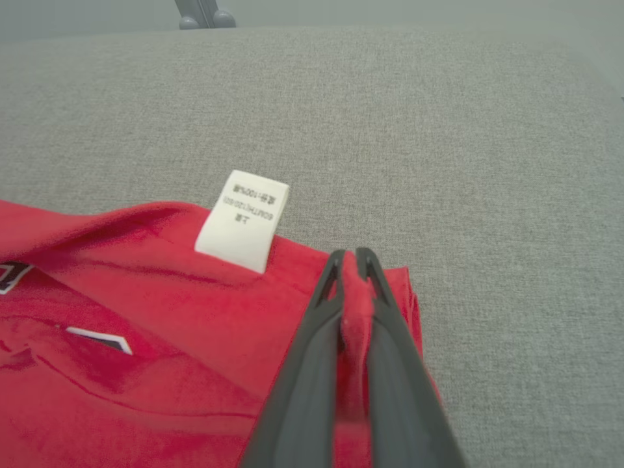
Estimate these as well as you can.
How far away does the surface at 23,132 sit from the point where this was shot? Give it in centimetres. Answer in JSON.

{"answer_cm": 25.5}

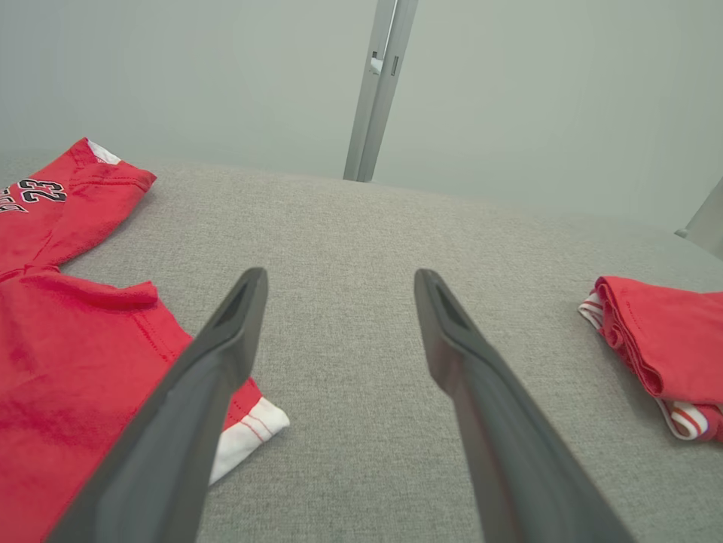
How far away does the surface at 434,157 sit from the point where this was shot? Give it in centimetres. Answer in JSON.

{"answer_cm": 85.3}

